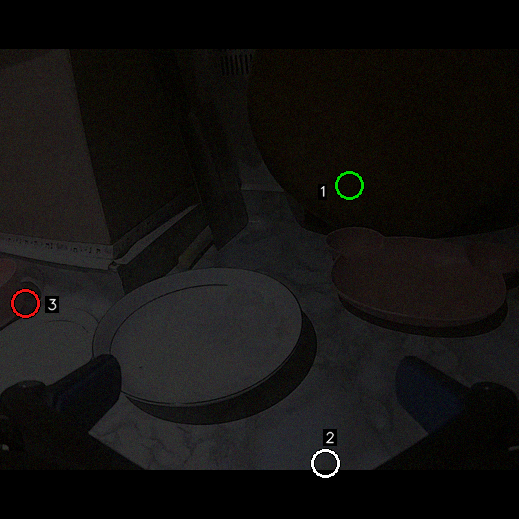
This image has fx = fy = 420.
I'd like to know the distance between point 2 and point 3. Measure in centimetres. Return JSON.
{"estimate_cm": 44.1}
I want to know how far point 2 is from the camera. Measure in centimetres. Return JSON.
{"estimate_cm": 28.7}
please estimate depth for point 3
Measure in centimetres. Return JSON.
{"estimate_cm": 51.5}
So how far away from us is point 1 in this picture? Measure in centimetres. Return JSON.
{"estimate_cm": 53.1}
